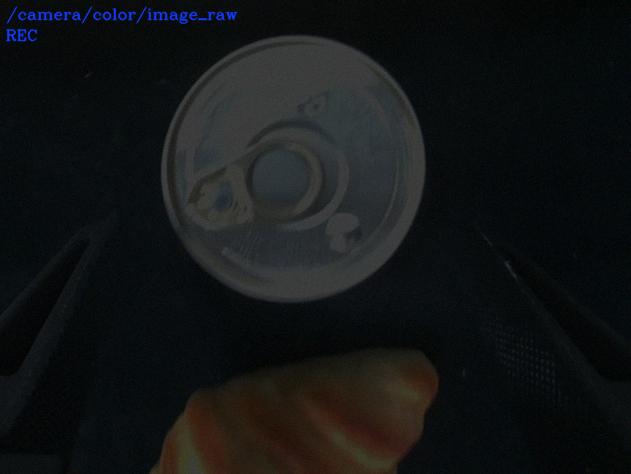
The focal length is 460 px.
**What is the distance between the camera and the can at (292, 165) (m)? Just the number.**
0.117

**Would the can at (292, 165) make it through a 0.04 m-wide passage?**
Nope.

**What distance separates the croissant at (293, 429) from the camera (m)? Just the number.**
0.146

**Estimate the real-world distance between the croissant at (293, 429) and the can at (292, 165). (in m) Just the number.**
0.084

